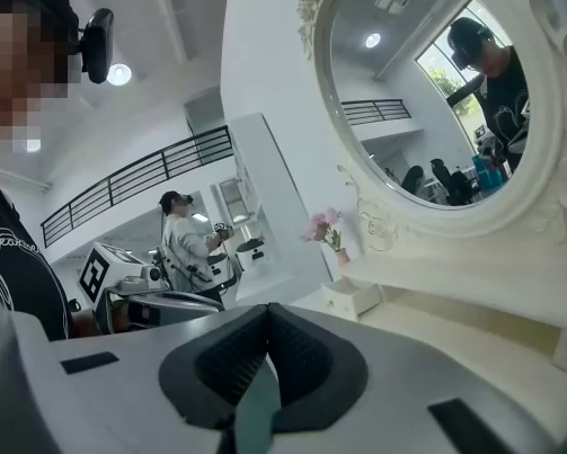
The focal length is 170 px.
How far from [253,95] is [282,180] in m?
0.765

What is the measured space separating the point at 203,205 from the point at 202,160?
104.8cm

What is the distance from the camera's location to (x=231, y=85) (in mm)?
1566

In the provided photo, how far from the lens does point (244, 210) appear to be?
6.607 ft

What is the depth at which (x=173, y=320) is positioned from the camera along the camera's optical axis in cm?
14.0

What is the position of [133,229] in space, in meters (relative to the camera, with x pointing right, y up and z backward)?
(-3.287, -0.078, -2.949)

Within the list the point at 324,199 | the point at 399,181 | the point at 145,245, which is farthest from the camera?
the point at 145,245

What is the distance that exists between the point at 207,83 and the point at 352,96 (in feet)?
15.231

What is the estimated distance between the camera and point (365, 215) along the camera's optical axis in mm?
527

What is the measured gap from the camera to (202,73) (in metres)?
3.058

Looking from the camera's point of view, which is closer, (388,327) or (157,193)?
(388,327)

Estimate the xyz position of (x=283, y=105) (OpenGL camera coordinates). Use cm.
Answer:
(1.1, 63.9, -78.0)

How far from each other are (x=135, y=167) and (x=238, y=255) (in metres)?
3.167

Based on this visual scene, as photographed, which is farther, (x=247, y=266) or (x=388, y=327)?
(x=247, y=266)

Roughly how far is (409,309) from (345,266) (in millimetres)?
247

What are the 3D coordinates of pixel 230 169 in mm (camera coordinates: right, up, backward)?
(-1036, 1139, -3147)

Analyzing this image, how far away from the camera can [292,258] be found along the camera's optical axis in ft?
3.459

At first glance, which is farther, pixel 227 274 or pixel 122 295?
pixel 227 274

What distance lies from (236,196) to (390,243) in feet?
6.069

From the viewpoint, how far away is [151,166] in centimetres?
294.7

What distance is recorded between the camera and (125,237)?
2.997 meters

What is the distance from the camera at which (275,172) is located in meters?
1.085

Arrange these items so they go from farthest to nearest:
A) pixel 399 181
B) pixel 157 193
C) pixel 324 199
pixel 157 193, pixel 324 199, pixel 399 181
